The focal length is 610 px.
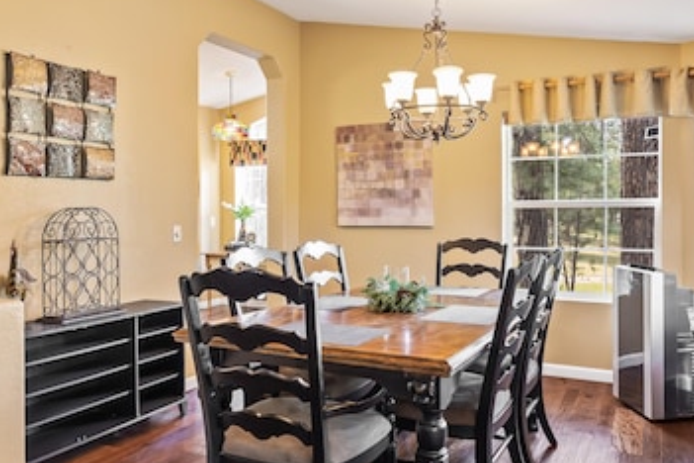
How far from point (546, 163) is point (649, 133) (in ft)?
2.40

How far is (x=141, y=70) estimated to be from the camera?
12.4 feet

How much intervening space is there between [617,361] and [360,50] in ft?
9.84

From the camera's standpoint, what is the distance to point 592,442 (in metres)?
3.23

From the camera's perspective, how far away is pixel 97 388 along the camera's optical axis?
3.42m

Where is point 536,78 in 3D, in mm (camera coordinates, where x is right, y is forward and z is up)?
(1382, 4320, 1113)

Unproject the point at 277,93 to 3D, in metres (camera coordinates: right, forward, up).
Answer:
(-0.56, 5.04, 1.13)

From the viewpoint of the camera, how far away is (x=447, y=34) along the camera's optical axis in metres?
4.59

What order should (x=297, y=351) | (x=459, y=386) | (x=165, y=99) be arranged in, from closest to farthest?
(x=297, y=351) → (x=459, y=386) → (x=165, y=99)

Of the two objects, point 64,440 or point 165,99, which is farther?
point 165,99

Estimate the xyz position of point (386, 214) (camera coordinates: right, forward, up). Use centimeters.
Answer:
(32, 485, 14)

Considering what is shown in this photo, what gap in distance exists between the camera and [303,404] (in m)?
2.38

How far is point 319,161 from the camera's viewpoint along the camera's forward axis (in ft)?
16.7

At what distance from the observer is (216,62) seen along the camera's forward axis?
255 inches

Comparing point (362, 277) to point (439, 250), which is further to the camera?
point (362, 277)

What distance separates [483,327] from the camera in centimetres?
251

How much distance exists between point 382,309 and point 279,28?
9.48 ft

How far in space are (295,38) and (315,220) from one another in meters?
1.52

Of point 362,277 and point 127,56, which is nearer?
point 127,56

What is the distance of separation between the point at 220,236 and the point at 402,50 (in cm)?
525

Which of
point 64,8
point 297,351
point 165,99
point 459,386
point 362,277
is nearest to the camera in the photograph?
point 297,351

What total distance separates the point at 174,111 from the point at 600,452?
127 inches

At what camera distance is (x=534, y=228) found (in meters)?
4.52
